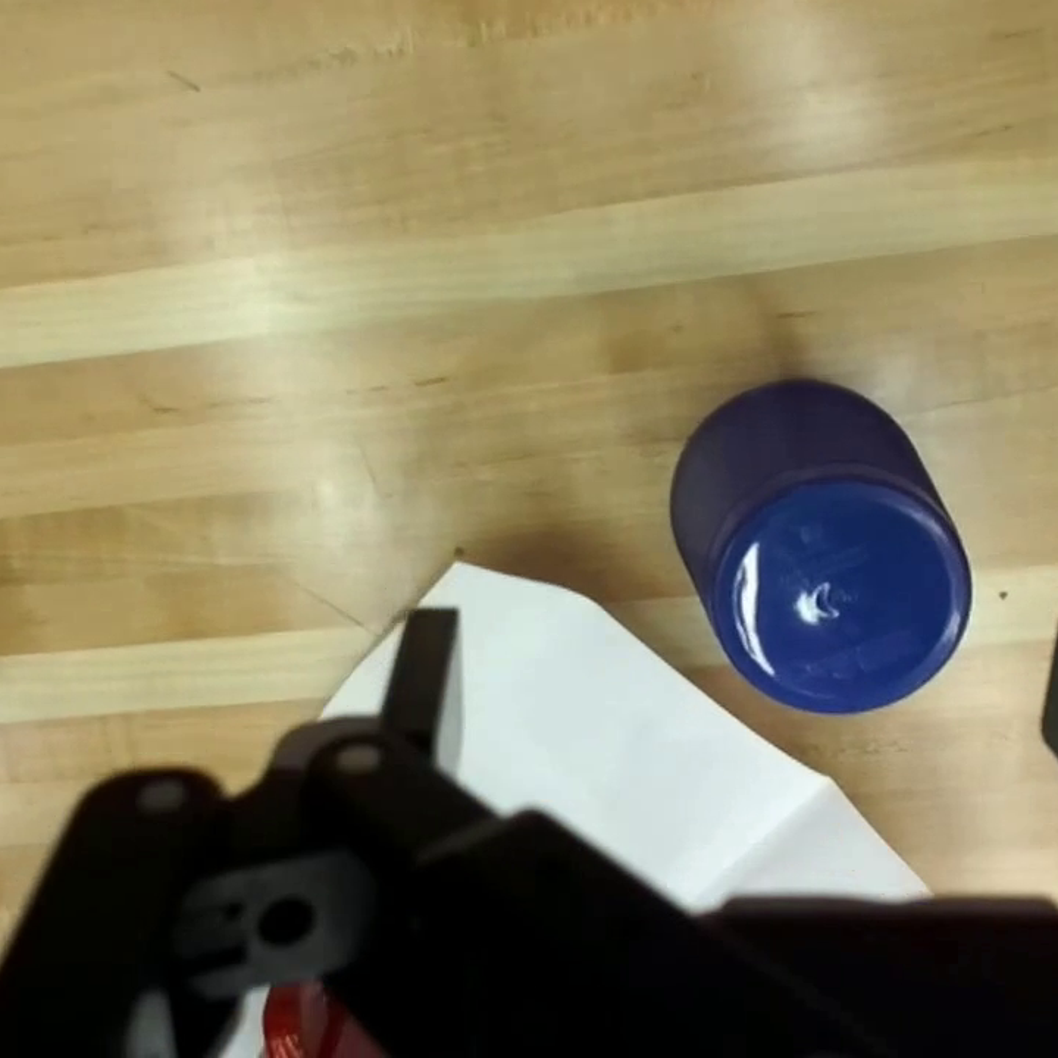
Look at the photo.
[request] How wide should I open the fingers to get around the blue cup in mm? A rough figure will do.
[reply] 59
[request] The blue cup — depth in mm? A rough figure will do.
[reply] 242
